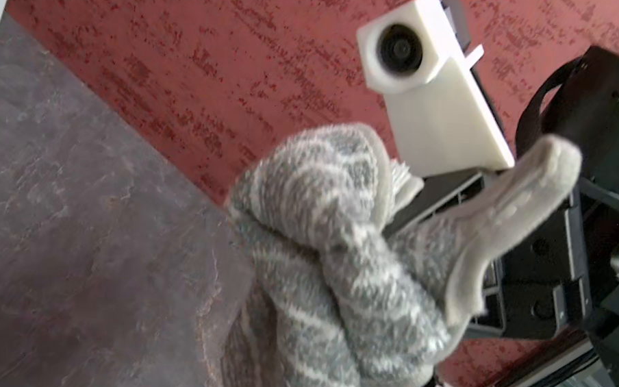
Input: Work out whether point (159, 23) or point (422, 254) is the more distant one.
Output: point (159, 23)
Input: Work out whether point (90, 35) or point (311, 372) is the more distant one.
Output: point (90, 35)
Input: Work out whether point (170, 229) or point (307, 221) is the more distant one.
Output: point (170, 229)
